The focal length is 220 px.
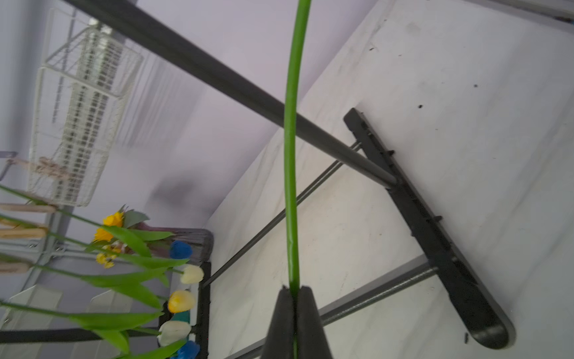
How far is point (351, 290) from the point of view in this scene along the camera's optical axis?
0.307m

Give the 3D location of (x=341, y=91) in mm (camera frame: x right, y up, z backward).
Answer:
(111, 167, -445)

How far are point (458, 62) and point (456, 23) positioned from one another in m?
0.064

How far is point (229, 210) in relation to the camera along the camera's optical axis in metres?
0.689

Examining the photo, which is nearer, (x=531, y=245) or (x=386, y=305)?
(x=531, y=245)

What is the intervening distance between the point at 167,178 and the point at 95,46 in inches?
13.85

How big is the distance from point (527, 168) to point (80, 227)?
1.055 metres

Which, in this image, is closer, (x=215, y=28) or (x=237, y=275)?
(x=215, y=28)

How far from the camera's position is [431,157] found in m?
0.272

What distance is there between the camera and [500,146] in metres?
0.224

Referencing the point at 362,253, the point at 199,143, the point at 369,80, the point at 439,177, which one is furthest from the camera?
the point at 199,143

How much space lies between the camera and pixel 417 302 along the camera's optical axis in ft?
0.797

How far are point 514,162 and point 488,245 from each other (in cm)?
8.0

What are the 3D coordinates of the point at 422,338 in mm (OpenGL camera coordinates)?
(140, -153, -230)

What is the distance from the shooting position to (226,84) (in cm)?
14.8

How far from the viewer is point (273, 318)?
0.078 meters

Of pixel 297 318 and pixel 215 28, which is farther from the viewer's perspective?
pixel 215 28

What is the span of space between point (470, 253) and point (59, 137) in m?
0.777

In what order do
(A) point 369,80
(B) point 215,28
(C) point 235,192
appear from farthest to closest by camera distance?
(C) point 235,192 > (B) point 215,28 > (A) point 369,80

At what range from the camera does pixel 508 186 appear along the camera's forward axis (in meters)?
0.210

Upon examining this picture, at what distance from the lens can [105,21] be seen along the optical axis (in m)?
0.114

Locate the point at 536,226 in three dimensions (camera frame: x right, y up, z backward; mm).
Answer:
(217, -38, -189)

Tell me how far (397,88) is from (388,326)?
1.008 feet
